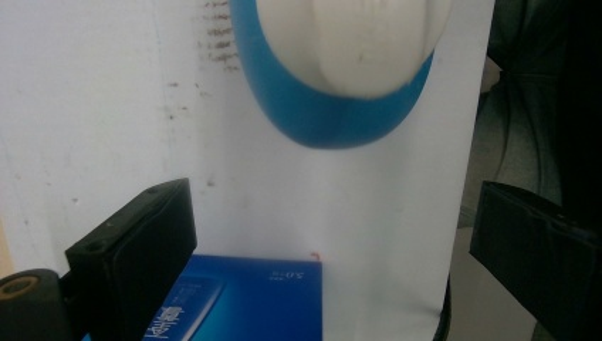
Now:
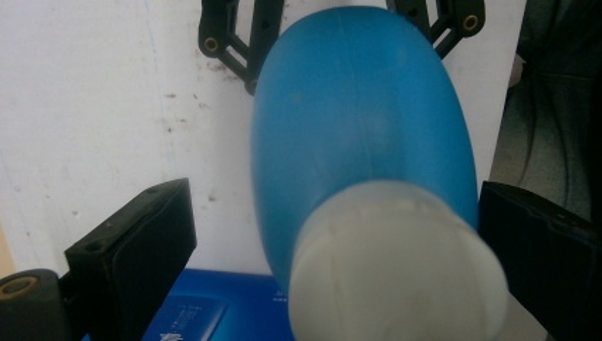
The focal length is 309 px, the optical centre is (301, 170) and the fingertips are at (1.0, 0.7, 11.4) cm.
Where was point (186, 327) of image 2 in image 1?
[187, 302]
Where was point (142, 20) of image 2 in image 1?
[149, 13]
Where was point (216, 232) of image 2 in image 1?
[215, 217]
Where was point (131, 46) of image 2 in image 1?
[137, 37]
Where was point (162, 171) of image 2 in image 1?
[163, 157]
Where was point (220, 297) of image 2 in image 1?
[218, 277]
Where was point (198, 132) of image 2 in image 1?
[198, 119]
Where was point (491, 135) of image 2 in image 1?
[468, 125]
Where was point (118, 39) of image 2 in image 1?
[124, 31]
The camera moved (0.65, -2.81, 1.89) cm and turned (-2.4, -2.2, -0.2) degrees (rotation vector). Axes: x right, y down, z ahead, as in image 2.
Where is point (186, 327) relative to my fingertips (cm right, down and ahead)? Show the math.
Match in image 1: (187, 302)
Lens distortion: small
Corrected for the turn = (187, 302) rotated by (2.4, 2.2, 0.2) degrees = (202, 285)
Parallax in y = 285 - 327 = -42 px
Pixels from centre = 285 - 170 = 115 px
Depth = (focal length × move down - pixels from centre × move ahead) / parallax = (309 × (-2.81) - 115 × 1.89) / (-42) = (-868.29 - 217.35) / (-42) = -1085.64 / (-42) = 25.8 cm
Right of the camera = (x - centre x) × depth / focal length = (186 - 301) × 25.8 / 309 = -9.6 cm
Down from the camera = (y - centre y) × depth / focal length = (327 - 170) × 25.8 / 309 = 13.1 cm
Offset = (right, down, depth) - fingertips = (-9.6, 13.1, 25.8) - (1.0, 0.7, 11.4) = (-10.6, 12.4, 14.4) cm
Between the fingers? no
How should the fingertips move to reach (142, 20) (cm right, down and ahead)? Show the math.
Match in image 1: (149, 13)
Lens distortion: small
Corrected for the turn = (149, 13) rotated by (2.4, 2.2, 0.2) degrees = (161, -1)
Parallax in y = -1 - 20 = -21 px
Pixels from centre = -1 - 170 = -171 px
Depth = (focal length × move down - pixels from centre × move ahead) / parallax = (309 × (-2.81) - (-171) × 1.89) / (-21) = (-868.29 - (-323.19)) / (-21) = -545.1 / (-21) = 26.0 cm
Right of the camera ≈ -13.5 cm
Down from the camera ≈ -12.8 cm
Offset = (right, down, depth) - fingertips = (-13.5, -12.8, 26.0) - (1.0, 0.7, 11.4) = (-14.5, -13.5, 14.6) cm
Between the fingers? no
